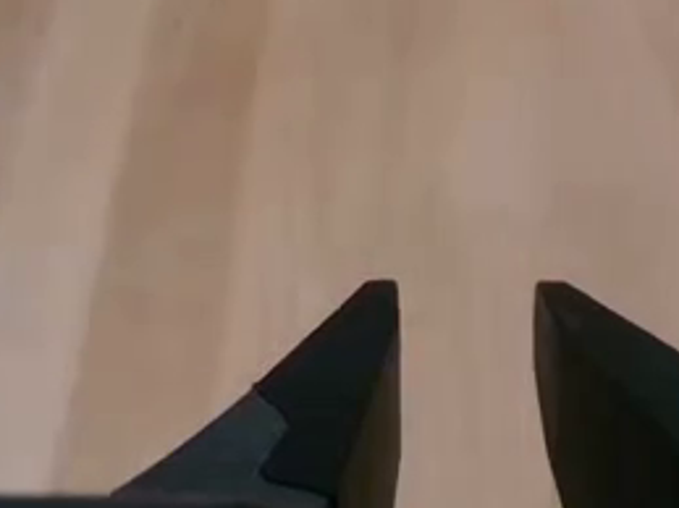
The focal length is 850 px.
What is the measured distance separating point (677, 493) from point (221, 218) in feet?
0.720

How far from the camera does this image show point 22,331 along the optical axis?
281 mm

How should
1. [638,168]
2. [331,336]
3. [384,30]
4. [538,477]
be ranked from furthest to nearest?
[384,30] > [638,168] > [538,477] > [331,336]

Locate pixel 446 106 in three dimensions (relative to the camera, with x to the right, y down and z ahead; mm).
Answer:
(34, -47, 262)

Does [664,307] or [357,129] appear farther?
[357,129]

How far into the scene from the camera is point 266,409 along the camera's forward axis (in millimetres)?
74

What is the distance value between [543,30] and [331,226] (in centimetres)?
9.2

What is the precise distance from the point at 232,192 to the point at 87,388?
7.4 centimetres

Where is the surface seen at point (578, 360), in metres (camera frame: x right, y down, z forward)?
(0.024, 0.011, 0.086)

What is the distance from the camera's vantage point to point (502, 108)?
0.839 feet

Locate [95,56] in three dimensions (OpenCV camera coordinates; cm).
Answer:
(-9.2, -7.6, 32.3)

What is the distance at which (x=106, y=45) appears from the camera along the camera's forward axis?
32.3 cm

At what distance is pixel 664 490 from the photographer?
6.7cm

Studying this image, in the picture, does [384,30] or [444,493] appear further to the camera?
[384,30]

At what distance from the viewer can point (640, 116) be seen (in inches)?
9.43

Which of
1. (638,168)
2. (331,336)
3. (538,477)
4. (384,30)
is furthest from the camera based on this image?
(384,30)

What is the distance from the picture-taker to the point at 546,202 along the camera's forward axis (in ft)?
0.782

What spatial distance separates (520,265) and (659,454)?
0.169 meters

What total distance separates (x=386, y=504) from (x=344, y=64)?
21.2 cm

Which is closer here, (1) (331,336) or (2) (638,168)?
(1) (331,336)

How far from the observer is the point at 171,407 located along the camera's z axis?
25.2 centimetres

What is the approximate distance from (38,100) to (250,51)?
0.086 metres

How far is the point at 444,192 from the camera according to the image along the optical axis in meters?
0.251
